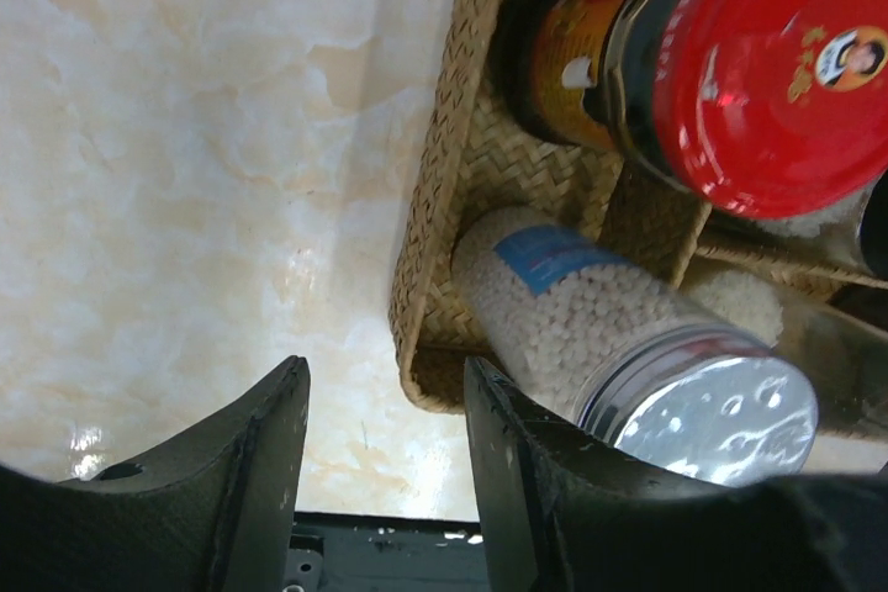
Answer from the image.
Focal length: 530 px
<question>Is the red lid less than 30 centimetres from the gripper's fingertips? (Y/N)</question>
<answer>Y.</answer>
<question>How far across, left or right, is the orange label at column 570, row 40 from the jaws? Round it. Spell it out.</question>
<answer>Right by six centimetres.</answer>
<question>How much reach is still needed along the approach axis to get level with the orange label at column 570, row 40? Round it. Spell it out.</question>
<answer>Eight centimetres.</answer>
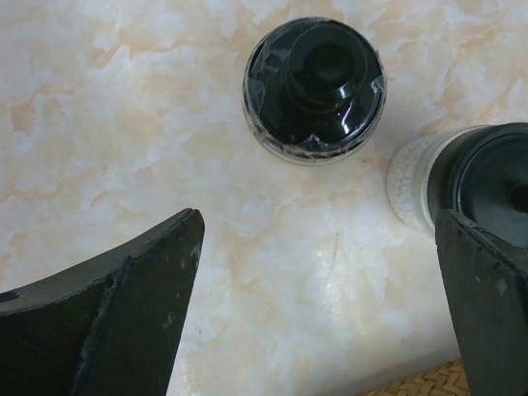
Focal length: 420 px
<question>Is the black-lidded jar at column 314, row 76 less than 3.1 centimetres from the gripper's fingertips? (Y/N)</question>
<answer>N.</answer>
